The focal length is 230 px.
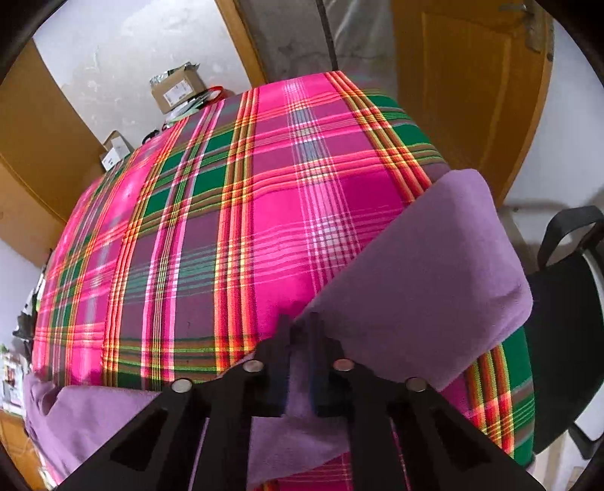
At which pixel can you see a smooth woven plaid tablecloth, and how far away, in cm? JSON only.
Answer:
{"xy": [242, 212], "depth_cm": 18.3}

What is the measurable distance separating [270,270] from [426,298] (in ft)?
0.318

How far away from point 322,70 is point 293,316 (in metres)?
1.447

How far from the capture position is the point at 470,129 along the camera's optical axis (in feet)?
1.906

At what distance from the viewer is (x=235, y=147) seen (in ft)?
0.771

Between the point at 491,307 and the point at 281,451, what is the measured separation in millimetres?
134

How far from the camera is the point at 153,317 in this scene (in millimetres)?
158

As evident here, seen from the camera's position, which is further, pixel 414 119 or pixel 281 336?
pixel 414 119

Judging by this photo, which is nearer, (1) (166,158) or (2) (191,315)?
(2) (191,315)

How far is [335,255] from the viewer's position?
5.72 inches

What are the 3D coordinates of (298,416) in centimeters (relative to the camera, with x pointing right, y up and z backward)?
(-0.1, -7.8, -9.7)

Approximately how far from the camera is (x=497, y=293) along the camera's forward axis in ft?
0.304

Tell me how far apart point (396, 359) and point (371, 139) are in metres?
0.185

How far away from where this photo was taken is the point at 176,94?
705 mm

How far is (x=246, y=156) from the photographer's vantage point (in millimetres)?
219

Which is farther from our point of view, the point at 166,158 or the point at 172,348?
the point at 166,158

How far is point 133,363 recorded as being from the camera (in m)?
0.143

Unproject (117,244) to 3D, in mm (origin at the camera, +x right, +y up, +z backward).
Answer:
(-223, 19, -221)
